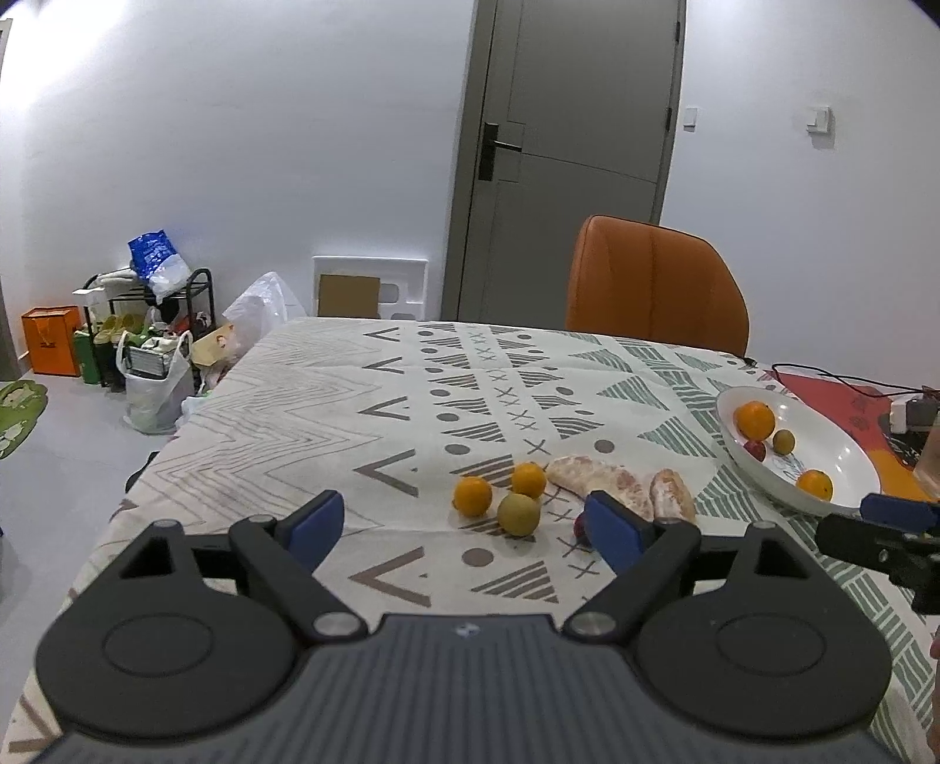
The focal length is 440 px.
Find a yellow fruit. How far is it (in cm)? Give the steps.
Location: (471, 492)
Edges: (472, 476), (472, 516)
Span in pixels = 516 - 476 = 40 px
Actual span ≈ 2.6 cm
Depth = focal length * actual span / span in pixels = 440 * 2.6 / 40 = 28.6 cm
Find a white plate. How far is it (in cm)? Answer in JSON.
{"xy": [823, 446], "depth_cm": 36.2}
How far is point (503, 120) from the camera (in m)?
1.44
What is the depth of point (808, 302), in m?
0.91
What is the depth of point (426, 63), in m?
1.30
